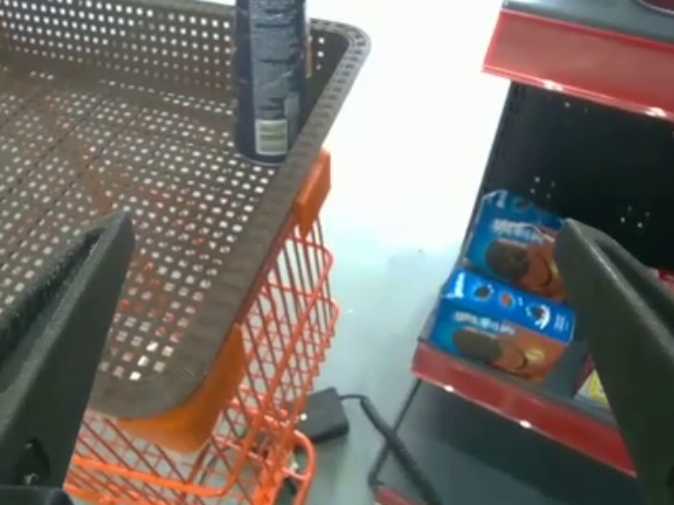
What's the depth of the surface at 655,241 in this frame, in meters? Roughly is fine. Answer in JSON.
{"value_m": 0.67}
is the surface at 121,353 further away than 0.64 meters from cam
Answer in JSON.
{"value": false}
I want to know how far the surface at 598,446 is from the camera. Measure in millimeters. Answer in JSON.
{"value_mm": 599}
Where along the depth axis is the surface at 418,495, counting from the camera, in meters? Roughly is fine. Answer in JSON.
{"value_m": 0.94}
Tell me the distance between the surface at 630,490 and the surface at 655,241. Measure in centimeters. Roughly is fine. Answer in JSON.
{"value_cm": 51}
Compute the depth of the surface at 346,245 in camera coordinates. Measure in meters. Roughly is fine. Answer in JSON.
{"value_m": 1.46}
